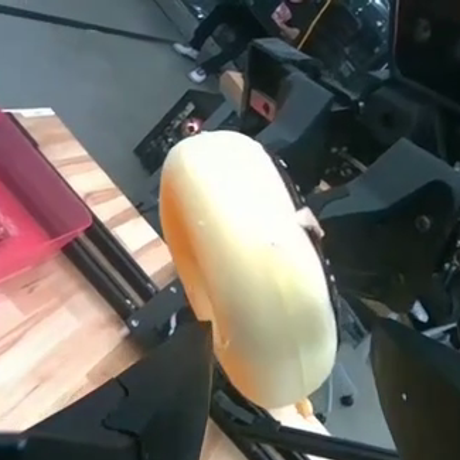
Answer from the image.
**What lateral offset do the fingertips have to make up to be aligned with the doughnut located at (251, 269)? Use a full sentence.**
Measured left/right from the fingertips, the doughnut located at (251, 269) sits 1.1 cm to the left.

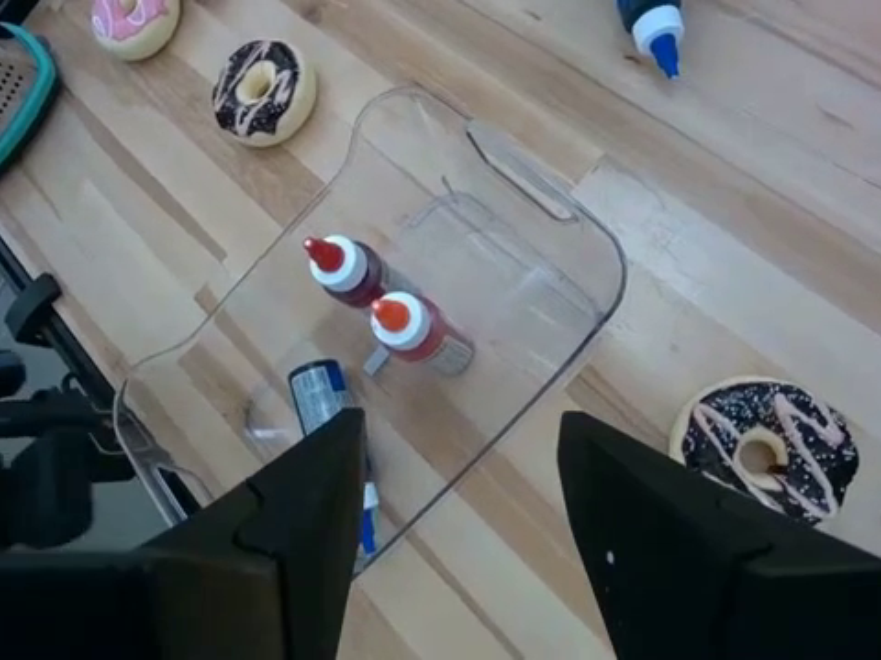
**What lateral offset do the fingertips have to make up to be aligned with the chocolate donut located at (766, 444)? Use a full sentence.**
Measured left/right from the fingertips, the chocolate donut located at (766, 444) sits 17.1 cm to the right.

